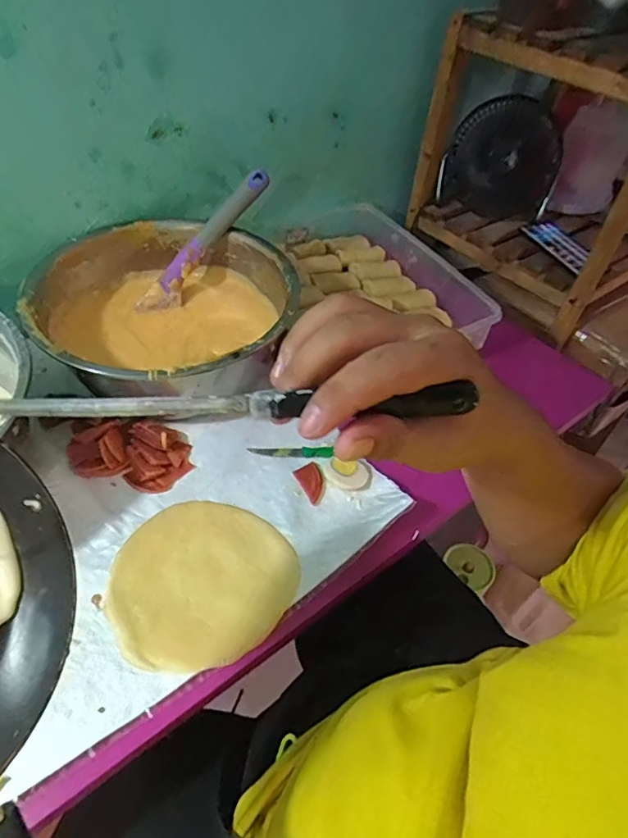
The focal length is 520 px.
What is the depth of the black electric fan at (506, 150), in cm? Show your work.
Edge pixels: (498, 96), (498, 221)
Physical size ≈ 21.4 cm
Size in the image = 221 − 96 = 125 px
Depth = focal length × physical size ÷ size in the image = 520 × 21.4 ÷ 125 = 89.0 cm
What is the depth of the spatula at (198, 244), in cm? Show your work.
Edge pixels: (265, 172), (152, 310)
Physical size ≈ 23.9 cm
Size in the image = √((265 − 152)² + (310 − 172)²) = 178 px
Depth = focal length × physical size ÷ size in the image = 520 × 23.9 ÷ 178 = 69.8 cm
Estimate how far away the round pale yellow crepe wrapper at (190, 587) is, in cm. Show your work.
Edge pixels: (107, 583), (300, 583)
Physical size ≈ 18.5 cm
Size in the image = 300 − 107 = 193 px
Depth = focal length × physical size ÷ size in the image = 520 × 18.5 ÷ 193 = 49.8 cm
